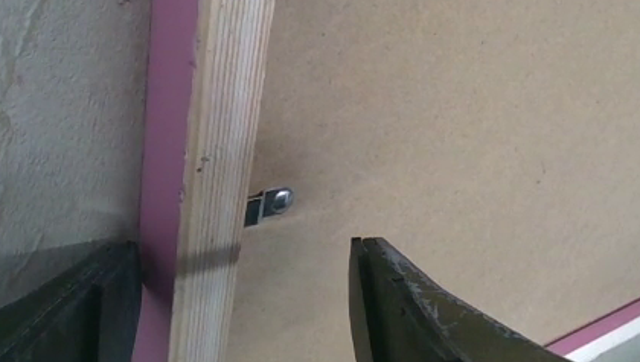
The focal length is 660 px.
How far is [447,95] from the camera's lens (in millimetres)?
183

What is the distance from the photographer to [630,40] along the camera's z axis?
0.226 meters

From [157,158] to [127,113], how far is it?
0.011 m

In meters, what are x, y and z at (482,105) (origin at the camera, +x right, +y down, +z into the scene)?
(0.047, -0.022, 0.194)

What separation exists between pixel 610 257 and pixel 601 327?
0.047 meters

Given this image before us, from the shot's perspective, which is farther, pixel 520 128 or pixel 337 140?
pixel 520 128

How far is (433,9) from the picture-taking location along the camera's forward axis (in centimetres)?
16.4

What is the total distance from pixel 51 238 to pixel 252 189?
0.047m

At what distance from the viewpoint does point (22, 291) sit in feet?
0.453

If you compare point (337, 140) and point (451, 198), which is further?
point (451, 198)

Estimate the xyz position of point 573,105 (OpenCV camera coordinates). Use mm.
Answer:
(85, -26, 224)

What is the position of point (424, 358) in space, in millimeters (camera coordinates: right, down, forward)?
(14, 23, 89)

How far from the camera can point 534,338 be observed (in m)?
0.297

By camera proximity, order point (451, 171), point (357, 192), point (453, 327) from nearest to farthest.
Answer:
point (453, 327) < point (357, 192) < point (451, 171)

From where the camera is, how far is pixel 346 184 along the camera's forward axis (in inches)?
6.92

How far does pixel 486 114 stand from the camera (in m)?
0.198

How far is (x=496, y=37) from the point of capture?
0.183m

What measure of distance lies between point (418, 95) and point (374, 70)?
0.065 feet

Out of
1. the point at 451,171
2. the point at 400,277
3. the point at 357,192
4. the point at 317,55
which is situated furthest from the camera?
the point at 451,171

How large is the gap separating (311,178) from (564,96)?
101mm

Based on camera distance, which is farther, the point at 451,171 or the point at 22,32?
the point at 451,171

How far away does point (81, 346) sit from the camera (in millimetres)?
103

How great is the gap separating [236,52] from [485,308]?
0.566 feet
